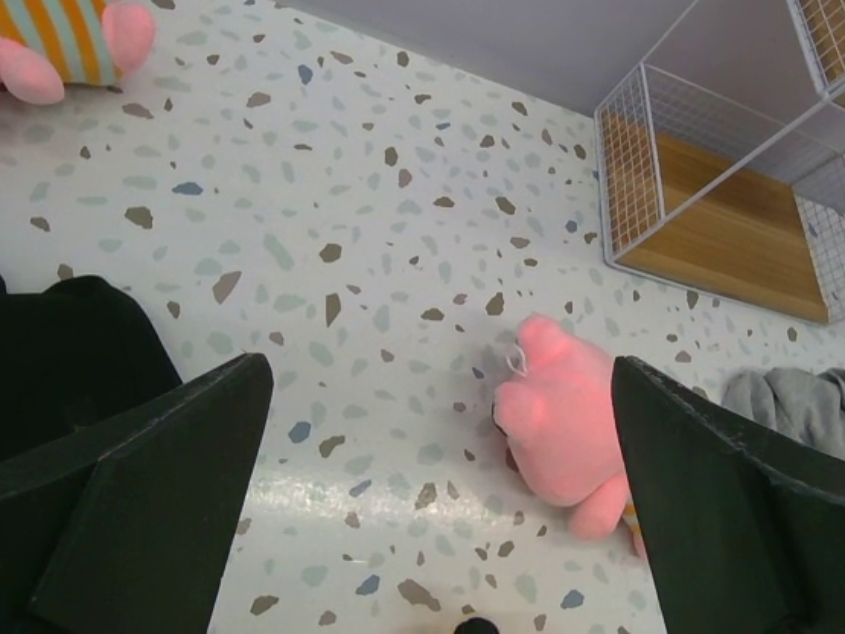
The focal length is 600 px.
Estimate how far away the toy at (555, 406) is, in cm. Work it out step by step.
Real size ~ 15.4 cm
Endpoints: (541, 316), (577, 535)
Size in pixels = sqrt((577 - 541)**2 + (535 - 316)**2) = 222 px
Depth = focal length * real size / size in pixels = 600 * 15.4 / 222 = 41.6 cm
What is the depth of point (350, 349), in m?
0.424
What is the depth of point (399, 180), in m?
0.506
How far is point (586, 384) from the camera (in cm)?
39.4
